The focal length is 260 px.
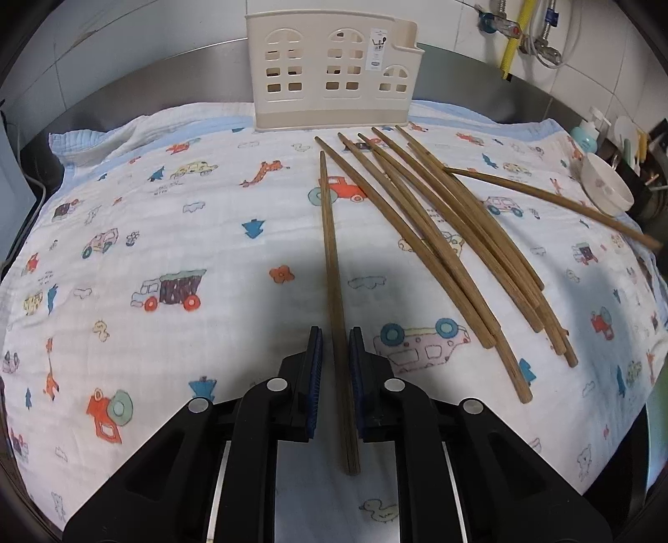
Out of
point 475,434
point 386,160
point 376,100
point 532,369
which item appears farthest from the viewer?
point 376,100

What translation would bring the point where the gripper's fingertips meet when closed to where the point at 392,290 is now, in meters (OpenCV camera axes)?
(0.033, -0.023, 0.016)

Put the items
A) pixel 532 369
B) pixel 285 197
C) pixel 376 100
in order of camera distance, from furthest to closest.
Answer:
pixel 376 100
pixel 285 197
pixel 532 369

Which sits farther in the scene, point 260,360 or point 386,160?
point 386,160

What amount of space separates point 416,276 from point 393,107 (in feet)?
0.751

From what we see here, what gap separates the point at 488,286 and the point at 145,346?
0.217 meters

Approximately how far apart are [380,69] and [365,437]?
12.12 inches

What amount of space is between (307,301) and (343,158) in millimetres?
149

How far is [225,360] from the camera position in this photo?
117mm

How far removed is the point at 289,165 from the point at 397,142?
0.124 m

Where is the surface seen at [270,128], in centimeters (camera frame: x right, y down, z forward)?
(-7.4, -16.1, 25.5)

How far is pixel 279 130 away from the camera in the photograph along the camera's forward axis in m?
0.256

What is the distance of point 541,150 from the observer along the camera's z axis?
327 mm

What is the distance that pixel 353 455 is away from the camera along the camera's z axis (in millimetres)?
95

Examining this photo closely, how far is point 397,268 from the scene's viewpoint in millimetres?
155

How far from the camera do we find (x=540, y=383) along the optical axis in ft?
0.367

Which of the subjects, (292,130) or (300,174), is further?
(292,130)

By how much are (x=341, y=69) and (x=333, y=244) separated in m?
0.197

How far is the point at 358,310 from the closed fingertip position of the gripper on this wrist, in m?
0.020

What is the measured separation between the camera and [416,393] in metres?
0.073

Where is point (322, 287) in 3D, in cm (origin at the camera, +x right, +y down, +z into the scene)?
(-0.8, 1.0, 14.5)

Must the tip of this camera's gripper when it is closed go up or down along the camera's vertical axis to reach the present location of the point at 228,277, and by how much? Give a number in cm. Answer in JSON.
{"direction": "up", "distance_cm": 3.0}

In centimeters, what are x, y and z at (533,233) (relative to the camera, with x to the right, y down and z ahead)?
(18.5, -3.4, 18.8)

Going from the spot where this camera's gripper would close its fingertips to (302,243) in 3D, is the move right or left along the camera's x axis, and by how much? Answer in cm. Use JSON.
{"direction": "left", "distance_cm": 2.1}

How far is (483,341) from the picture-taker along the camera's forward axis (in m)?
0.127

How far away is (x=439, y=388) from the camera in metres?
0.114

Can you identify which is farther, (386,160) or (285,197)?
(386,160)
